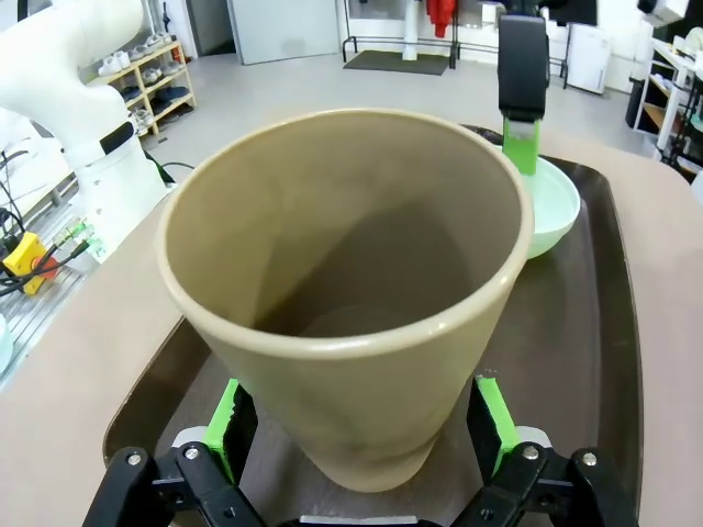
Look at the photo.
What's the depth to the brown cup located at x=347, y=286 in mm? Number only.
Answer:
144
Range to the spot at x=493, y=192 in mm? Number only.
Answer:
93
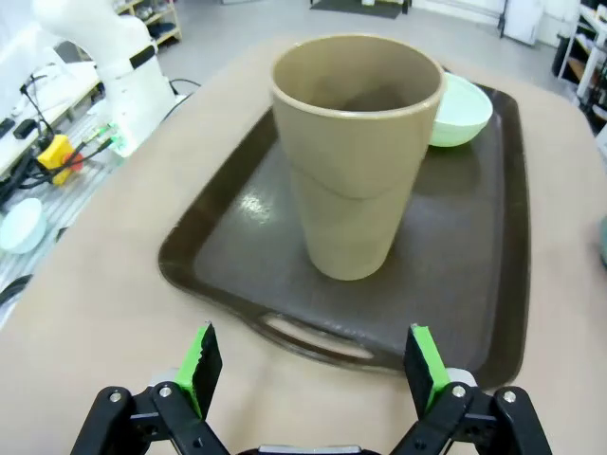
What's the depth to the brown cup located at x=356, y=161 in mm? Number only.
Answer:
151
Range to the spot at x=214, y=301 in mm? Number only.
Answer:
241
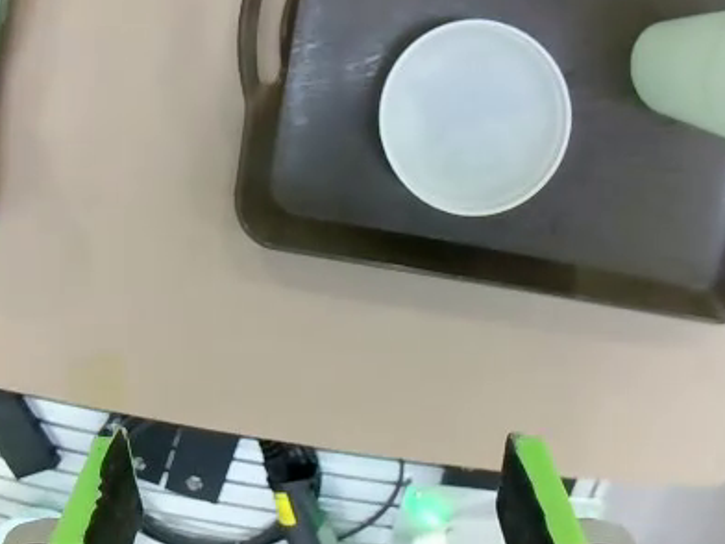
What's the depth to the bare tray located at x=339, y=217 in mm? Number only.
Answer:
447
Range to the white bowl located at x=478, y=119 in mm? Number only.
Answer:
392
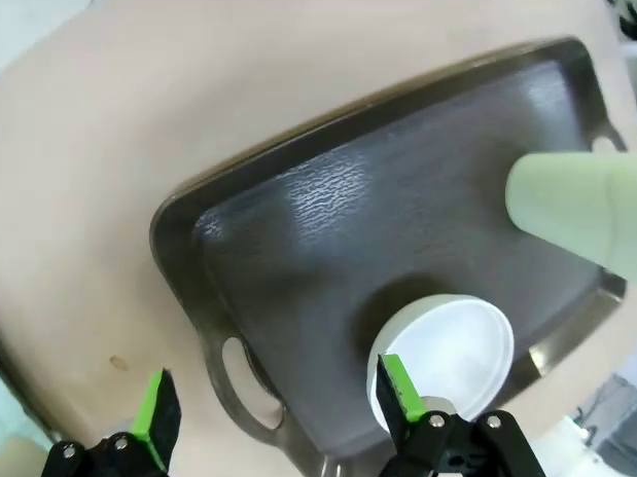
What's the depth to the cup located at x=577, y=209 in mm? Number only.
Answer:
194
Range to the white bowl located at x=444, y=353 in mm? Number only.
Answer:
250
